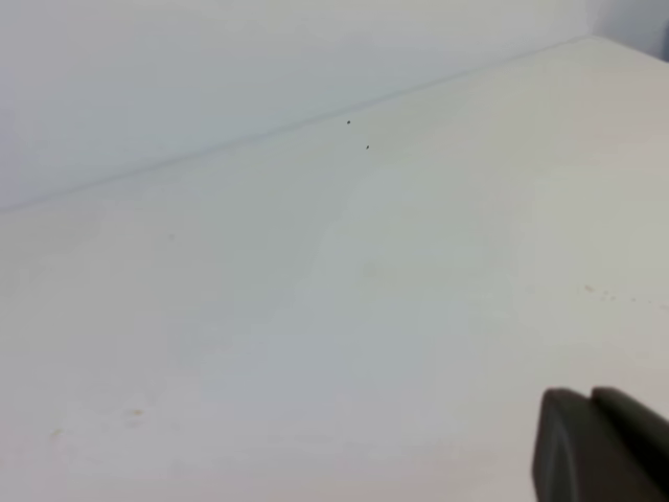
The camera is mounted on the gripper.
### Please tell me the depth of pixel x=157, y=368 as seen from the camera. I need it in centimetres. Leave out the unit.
35.2

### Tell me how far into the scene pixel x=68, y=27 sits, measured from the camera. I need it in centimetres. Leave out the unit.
52.8

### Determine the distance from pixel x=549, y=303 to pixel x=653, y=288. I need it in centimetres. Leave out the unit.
5.4

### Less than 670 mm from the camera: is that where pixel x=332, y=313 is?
yes

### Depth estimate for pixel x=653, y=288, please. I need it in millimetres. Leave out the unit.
334

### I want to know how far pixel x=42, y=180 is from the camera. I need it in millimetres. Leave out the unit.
577

